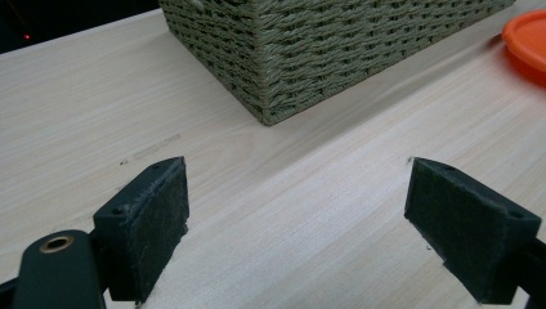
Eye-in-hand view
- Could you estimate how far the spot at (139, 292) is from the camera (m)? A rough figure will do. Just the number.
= 0.07
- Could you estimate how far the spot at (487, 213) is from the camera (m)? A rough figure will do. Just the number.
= 0.07
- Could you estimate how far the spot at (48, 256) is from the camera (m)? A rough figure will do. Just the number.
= 0.06
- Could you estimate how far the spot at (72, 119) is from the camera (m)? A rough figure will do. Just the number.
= 0.26
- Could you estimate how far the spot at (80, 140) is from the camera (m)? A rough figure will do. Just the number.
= 0.24
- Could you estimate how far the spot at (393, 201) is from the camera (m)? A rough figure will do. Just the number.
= 0.18
